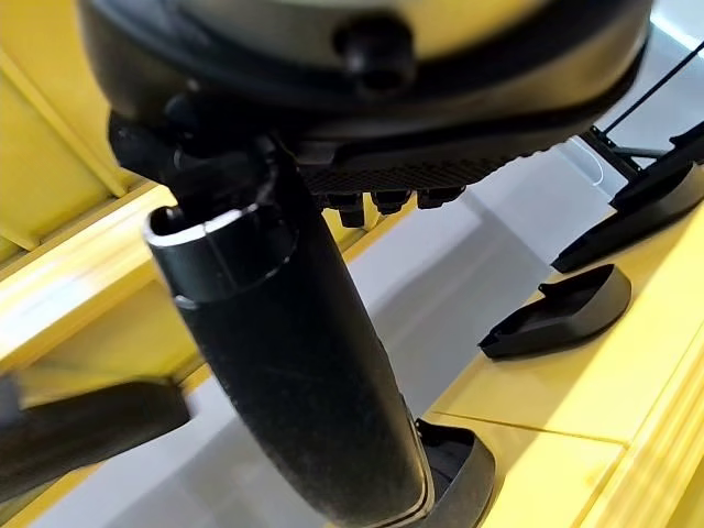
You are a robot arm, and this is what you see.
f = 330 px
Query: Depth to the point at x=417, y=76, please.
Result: 5 cm
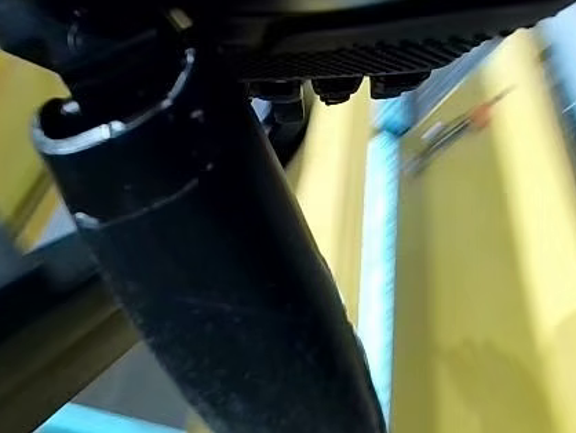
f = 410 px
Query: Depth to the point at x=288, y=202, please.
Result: 7 cm
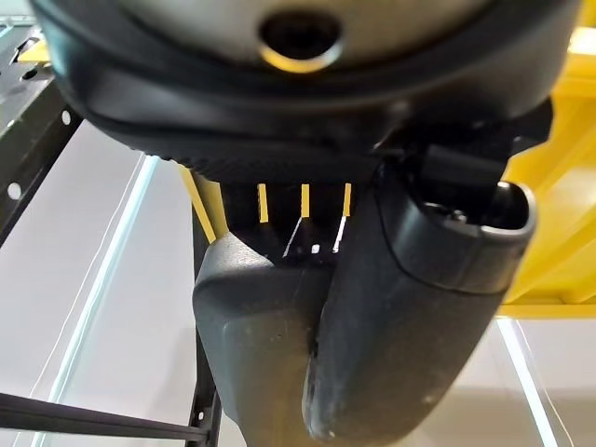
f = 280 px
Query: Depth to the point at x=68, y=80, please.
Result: 5 cm
